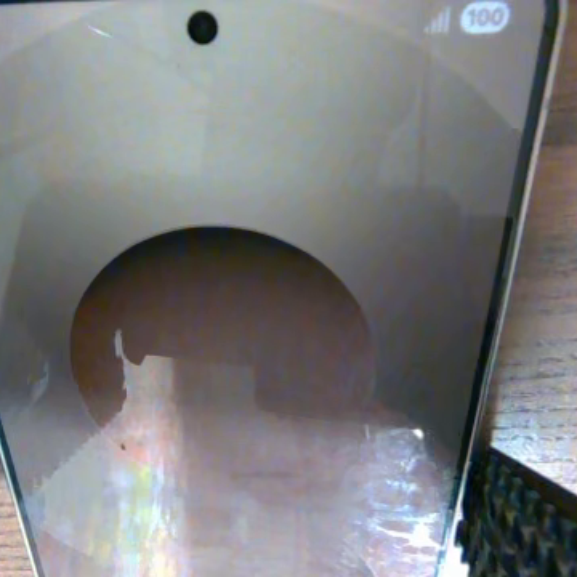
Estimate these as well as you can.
Euclidean distance to the phone at 229,321 from fingertips - 3.2 cm
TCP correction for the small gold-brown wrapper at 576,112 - not in the image
